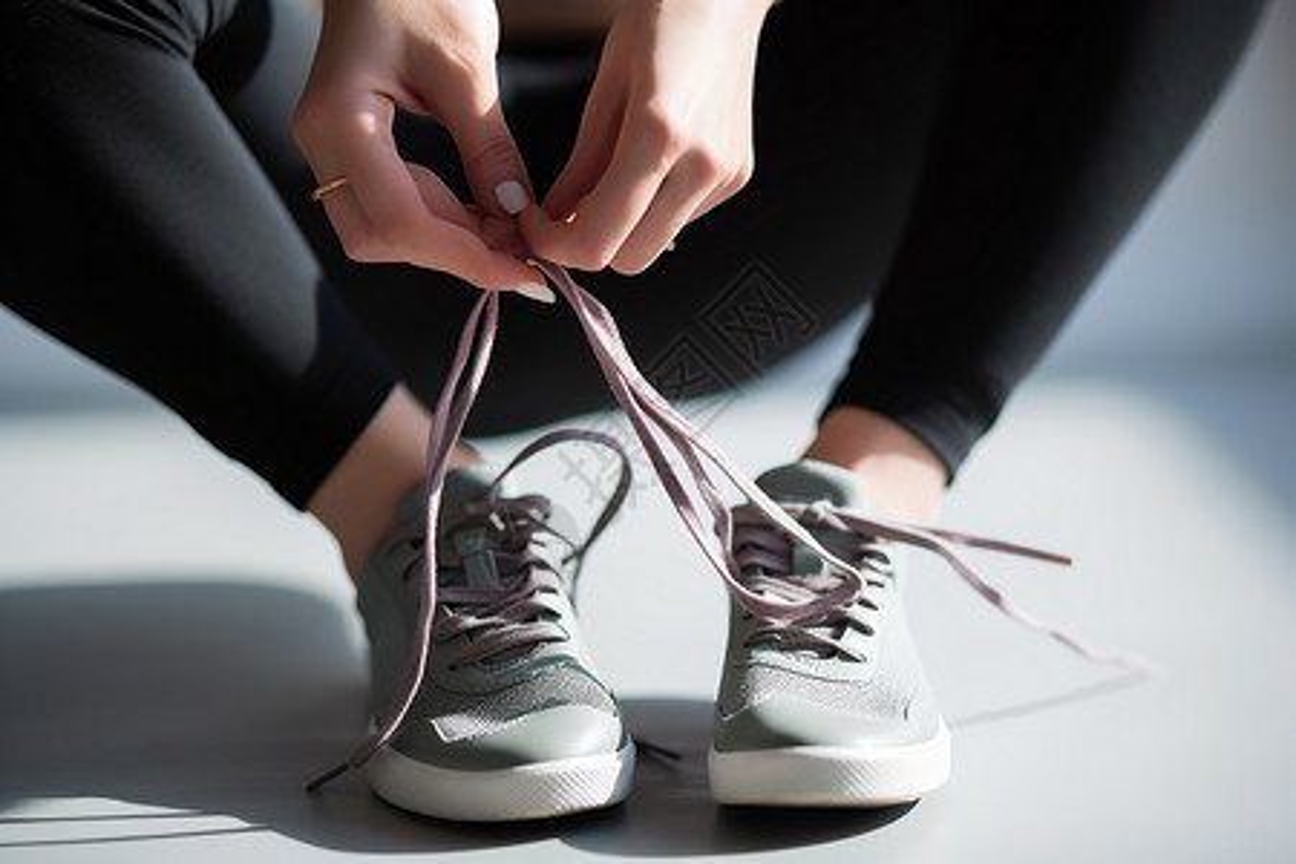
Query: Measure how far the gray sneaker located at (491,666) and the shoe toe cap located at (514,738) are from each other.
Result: 0.055 m
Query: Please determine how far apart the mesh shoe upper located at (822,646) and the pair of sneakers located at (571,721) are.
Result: 0.114 m
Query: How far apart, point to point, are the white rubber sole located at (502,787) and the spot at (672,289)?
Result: 0.396 m
